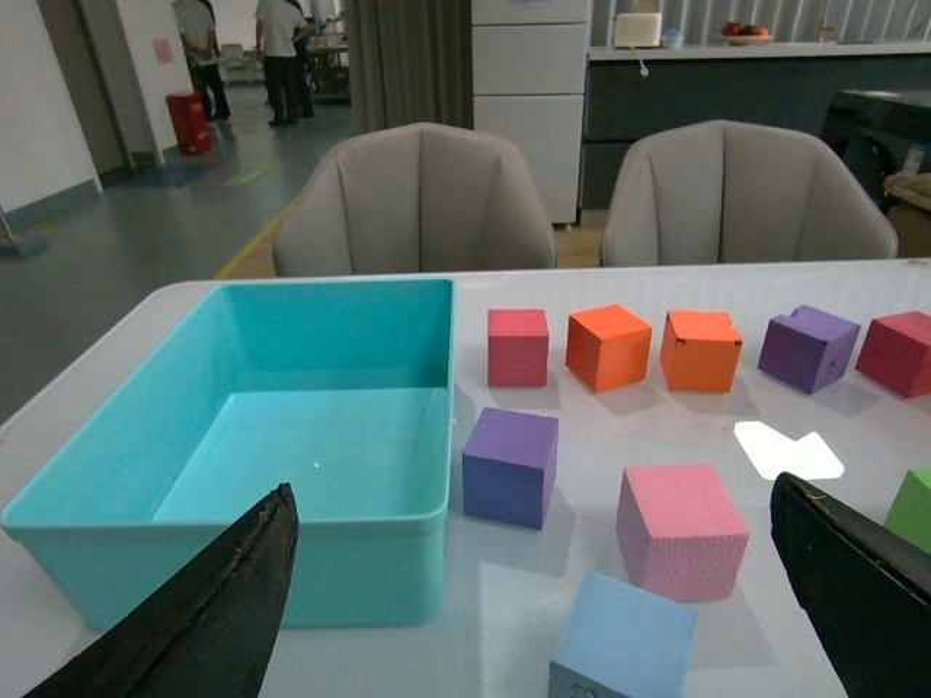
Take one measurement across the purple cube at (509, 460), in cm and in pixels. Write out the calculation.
Actual size ≈ 8.1 cm
Opposite edges: (499, 521), (517, 412)
Size in the image = √((517 - 499)² + (521 - 412)²) = 110 px
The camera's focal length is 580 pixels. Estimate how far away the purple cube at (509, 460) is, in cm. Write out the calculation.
Distance from the camera = focal length · actual size / size in the image = 580 · 8.1 / 110 = 42.7 cm
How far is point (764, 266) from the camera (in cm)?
85.0
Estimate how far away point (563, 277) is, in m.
0.83
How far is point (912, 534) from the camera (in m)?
0.38
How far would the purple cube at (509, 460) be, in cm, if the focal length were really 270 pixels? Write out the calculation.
Distance from the camera = focal length · actual size / size in the image = 270 · 8.1 / 110 = 19.9 cm
